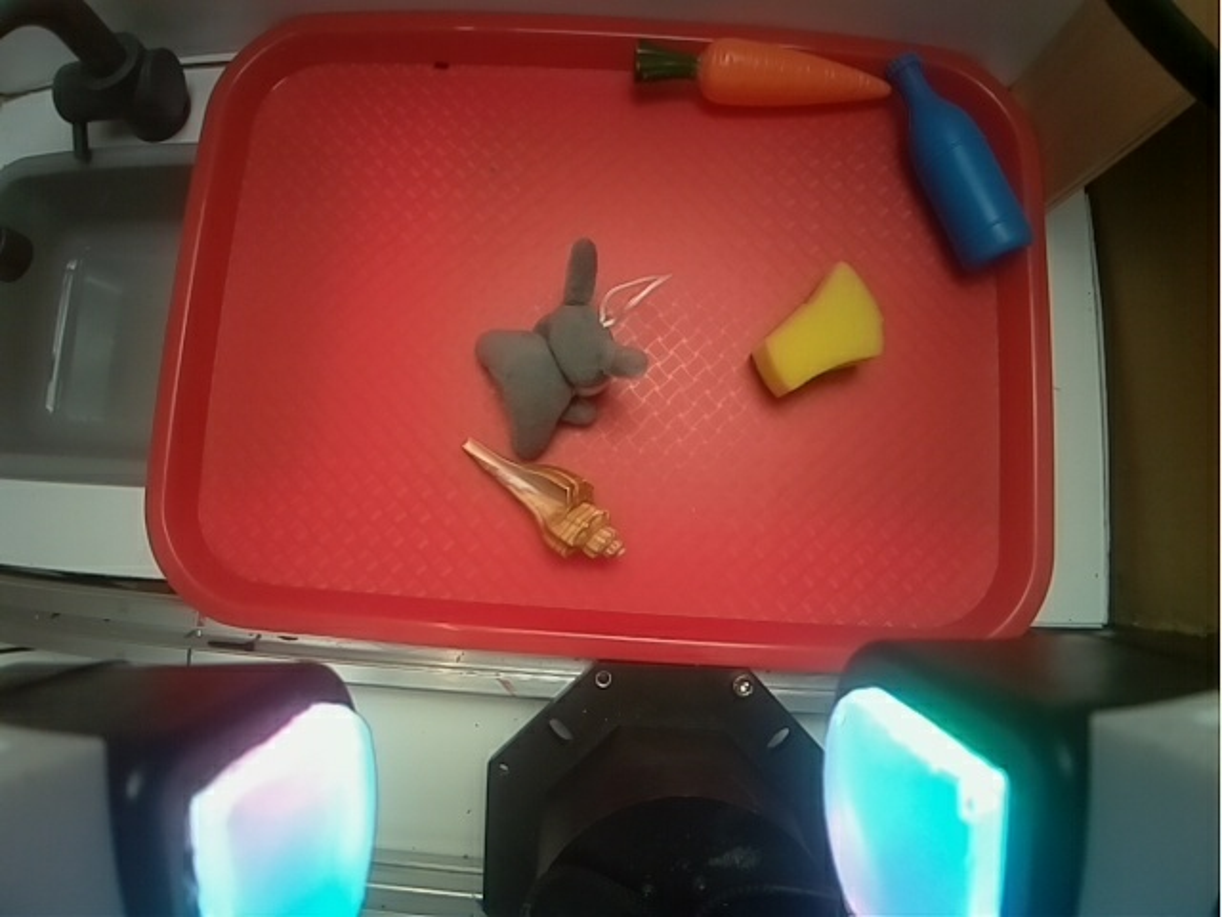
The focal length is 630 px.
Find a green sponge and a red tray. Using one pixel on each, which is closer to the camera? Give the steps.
Green sponge: pixel (820, 335), depth ≈ 26.6 cm
Red tray: pixel (346, 213), depth ≈ 30.4 cm
Depths: 26.6 < 30.4
Answer: green sponge
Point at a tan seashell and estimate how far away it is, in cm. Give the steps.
Location: (550, 501)
Opposite edges: (529, 511), (572, 473)
Size in pixels = sqrt((572 - 529)^2 + (511 - 473)^2) = 57 px
Real size ≈ 2.5 cm
Distance = focal length * real size / size in pixels = 630 * 2.5 / 57 = 27.6 cm
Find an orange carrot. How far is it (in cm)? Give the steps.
Location: (774, 73)
Opposite edges: (760, 106), (763, 43)
Size in pixels = sqrt((763 - 760)^2 + (106 - 43)^2) = 63 px
Real size ≈ 2.9 cm
Distance = focal length * real size / size in pixels = 630 * 2.9 / 63 = 29.0 cm
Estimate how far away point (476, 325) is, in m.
0.297
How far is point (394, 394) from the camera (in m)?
0.295
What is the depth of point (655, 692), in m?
0.264
